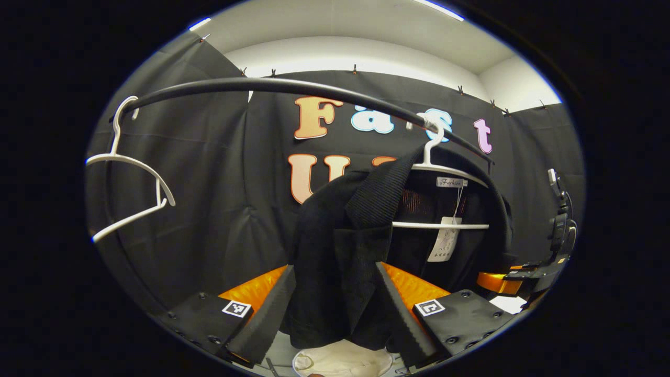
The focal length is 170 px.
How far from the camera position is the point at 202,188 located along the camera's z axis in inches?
21.58

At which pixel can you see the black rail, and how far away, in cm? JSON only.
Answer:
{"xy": [293, 86], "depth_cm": 12.9}

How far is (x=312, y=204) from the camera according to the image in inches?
10.12

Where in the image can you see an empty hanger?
[128,173]

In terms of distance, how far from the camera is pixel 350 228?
0.760 feet

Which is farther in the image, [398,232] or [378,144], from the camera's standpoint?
[378,144]

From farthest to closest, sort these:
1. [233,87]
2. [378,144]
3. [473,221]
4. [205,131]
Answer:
[378,144], [205,131], [473,221], [233,87]

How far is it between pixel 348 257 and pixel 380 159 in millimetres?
714

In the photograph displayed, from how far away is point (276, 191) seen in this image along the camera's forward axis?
896mm

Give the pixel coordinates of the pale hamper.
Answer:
(343, 361)

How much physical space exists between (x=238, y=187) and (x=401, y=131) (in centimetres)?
95.1

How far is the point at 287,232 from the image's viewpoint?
3.001 feet

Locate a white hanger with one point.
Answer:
(445,169)

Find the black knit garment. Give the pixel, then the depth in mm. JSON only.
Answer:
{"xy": [340, 251], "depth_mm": 225}

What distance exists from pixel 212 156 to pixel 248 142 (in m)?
0.29

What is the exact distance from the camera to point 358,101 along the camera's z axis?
15.7cm

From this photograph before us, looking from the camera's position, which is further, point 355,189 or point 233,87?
point 355,189

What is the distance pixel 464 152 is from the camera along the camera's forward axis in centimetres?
68.9

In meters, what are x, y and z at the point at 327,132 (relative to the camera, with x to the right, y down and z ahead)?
(-0.035, -0.351, 0.849)

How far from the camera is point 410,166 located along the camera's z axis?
20.4cm

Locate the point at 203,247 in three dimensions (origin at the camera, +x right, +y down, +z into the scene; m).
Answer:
(-0.561, 0.282, 0.519)

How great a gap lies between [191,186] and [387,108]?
0.70 m
